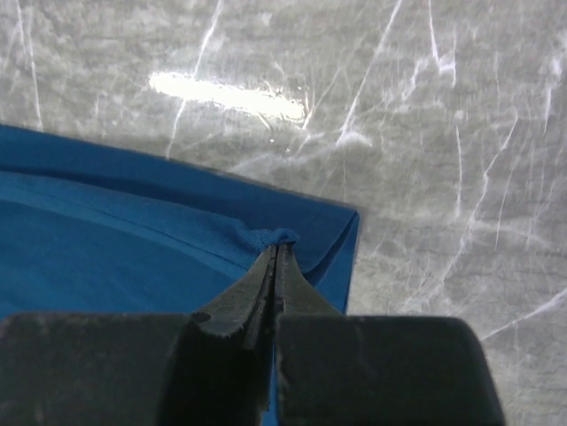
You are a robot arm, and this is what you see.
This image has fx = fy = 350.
which one closer to camera, pixel (519, 201) or pixel (148, 19)? Answer in a sentence.
Answer: Pixel (519, 201) is nearer.
I'm checking: pixel (462, 44) further than 4.2 inches from the camera?
Answer: Yes.
Which is further off, pixel (411, 157) or pixel (241, 401)? Answer in a sentence.
Answer: Pixel (411, 157) is farther.
Where along the depth axis is pixel (445, 44), counting from the camera? Tell me briefly.
Answer: Depth: 8.1 inches.
